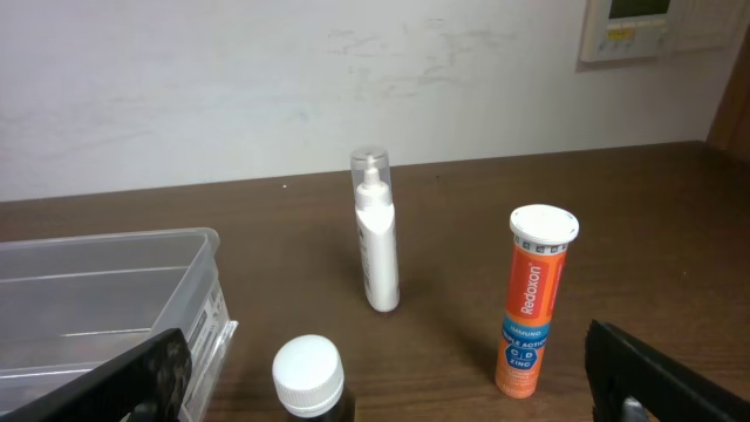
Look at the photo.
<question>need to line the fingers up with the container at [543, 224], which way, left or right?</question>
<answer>right</answer>
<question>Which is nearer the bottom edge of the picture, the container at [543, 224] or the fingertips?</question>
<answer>the fingertips</answer>
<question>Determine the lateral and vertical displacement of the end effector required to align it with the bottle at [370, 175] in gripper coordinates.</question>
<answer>2 millimetres left, 27 millimetres down</answer>
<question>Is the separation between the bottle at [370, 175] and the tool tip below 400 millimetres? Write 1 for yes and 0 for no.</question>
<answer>1</answer>
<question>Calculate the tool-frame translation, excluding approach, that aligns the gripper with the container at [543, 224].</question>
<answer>91 millimetres right, 20 millimetres down</answer>
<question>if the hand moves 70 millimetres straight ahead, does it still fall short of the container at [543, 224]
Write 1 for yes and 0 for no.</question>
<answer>1</answer>
